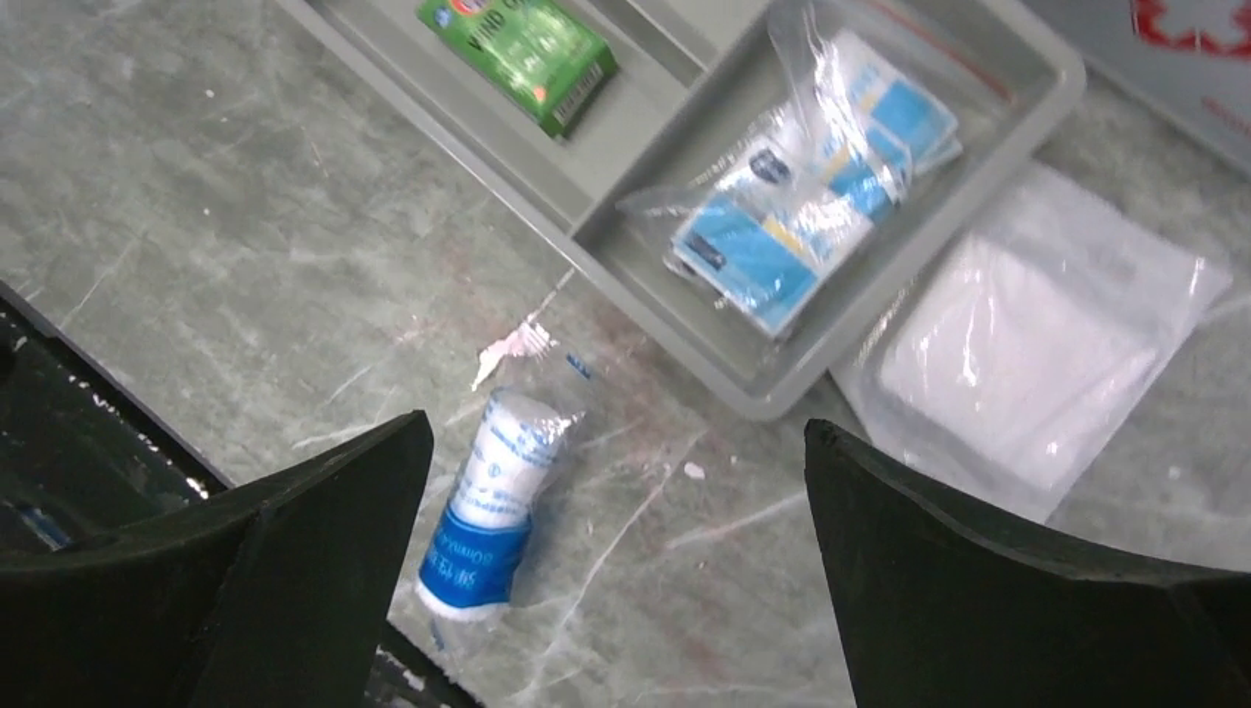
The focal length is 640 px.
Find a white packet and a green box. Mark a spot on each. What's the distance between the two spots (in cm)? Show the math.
White packet: pixel (1009, 362), depth: about 21.2 cm
Green box: pixel (536, 52), depth: about 20.7 cm
Difference across the image: about 18.7 cm
Depth difference = 21.2 - 20.7 = 0.5 cm
Straight-line distance = sqrt(difference across the image^2 + depth difference^2) = sqrt(18.7^2 + 0.5^2) = 18.7 cm
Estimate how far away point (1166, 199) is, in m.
0.216
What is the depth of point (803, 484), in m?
0.240
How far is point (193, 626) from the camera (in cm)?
7.2
